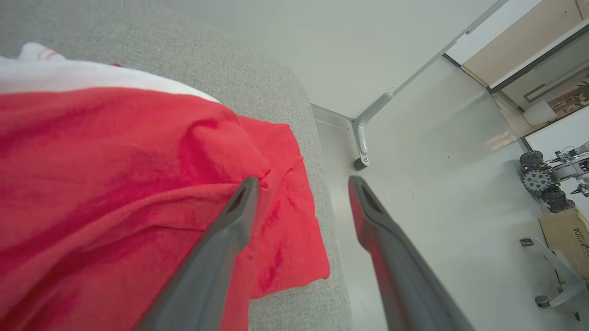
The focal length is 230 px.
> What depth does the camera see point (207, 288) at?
Approx. 2.4 in.
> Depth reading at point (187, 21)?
Approx. 10.9 in.
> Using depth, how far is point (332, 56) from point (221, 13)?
Approx. 13.0 in.
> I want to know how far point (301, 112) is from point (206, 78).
Approx. 4.9 in.
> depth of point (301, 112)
Approx. 12.1 in.
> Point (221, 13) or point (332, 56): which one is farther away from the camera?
Point (332, 56).
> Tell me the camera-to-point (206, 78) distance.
Approx. 9.4 in.
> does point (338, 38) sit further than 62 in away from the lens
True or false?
False.
